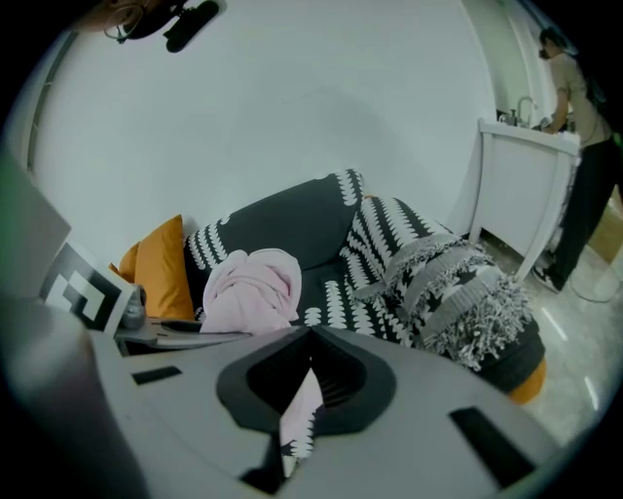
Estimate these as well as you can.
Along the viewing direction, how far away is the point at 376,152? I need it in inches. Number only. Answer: 18.0
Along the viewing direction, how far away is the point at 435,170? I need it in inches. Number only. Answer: 19.3
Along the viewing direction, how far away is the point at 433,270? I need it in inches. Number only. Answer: 7.5
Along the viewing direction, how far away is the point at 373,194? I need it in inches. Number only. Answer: 21.5
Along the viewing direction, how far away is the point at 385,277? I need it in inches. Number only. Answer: 12.6
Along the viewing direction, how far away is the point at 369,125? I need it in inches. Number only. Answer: 16.0
